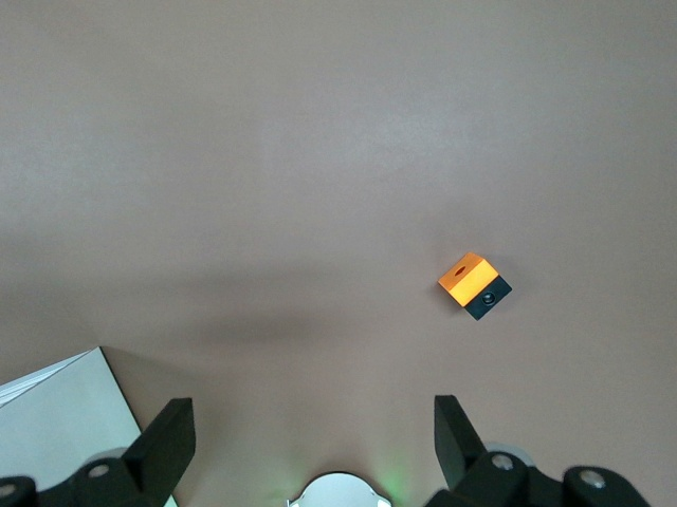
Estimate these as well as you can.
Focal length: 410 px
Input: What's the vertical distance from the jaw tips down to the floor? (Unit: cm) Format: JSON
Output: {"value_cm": 50.7}
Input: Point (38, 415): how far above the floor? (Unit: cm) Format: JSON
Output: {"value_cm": 17.1}
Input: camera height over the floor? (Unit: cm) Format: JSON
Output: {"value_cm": 65.9}
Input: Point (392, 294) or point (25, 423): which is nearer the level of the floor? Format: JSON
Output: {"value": "point (392, 294)"}
